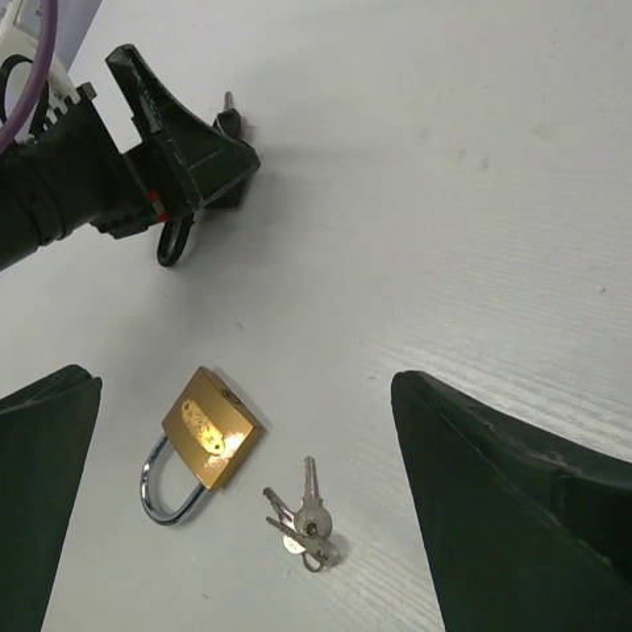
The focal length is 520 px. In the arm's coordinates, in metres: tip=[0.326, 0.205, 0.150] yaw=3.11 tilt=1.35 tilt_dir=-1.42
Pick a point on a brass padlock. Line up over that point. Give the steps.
Brass padlock: at (212, 431)
Spot straight below the gripper: (427, 444)
Error right in the picture: about -0.128 m
Error up in the picture: about 0.019 m
Picture right, in the arm's axes = (cos(yaw), sin(yaw)) = (cos(3.11), sin(3.11)) = (-1.000, 0.032)
Picture up, in the arm's axes = (-sin(yaw), cos(yaw)) = (-0.032, -1.000)
Move = error right * picture right + error up * picture up = -0.128 * (-1.000, 0.032) + 0.019 * (-0.032, -1.000) = (0.127, -0.023) m
Target = tip + move = (0.326, 0.205) + (0.127, -0.023) = (0.453, 0.182) m
Length of the move = sqrt(0.127^2 + (-0.023)^2) = 0.129 m
Lined up to begin with (within 0.02 m)? 0.129 >= 0.02, so no
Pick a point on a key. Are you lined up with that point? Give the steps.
Key: at (312, 520)
Spot straight below the gripper: (427, 444)
Error right in the picture: about -0.066 m
Error up in the picture: about -0.034 m
Picture right, in the arm's axes = (cos(yaw), sin(yaw)) = (cos(3.11), sin(3.11)) = (-1.000, 0.032)
Picture up, in the arm's axes = (-sin(yaw), cos(yaw)) = (-0.032, -1.000)
Move = error right * picture right + error up * picture up = -0.066 * (-1.000, 0.032) + (-0.034) * (-0.032, -1.000) = (0.067, 0.032) m
Target = tip + move = (0.326, 0.205) + (0.067, 0.032) = (0.393, 0.237) m
Length of the move = sqrt(0.067^2 + 0.032^2) = 0.074 m
Lined up (within 0.02 m)? 0.074 >= 0.02, so no
